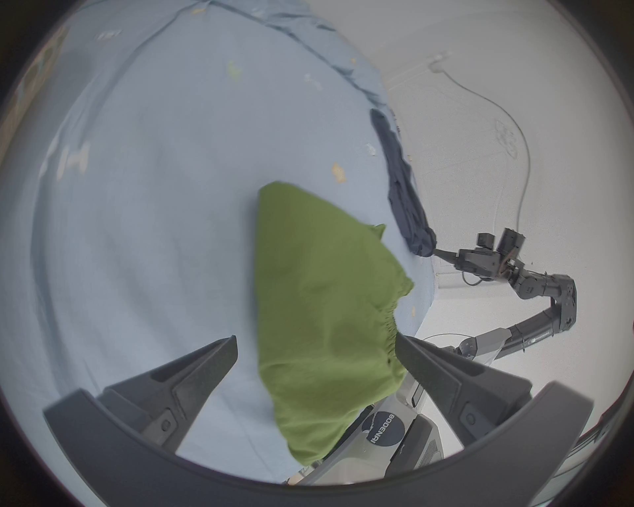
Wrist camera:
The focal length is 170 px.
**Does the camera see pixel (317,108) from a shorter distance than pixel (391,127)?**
yes

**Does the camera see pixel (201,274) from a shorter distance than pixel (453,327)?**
yes

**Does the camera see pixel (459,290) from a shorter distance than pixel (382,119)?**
no

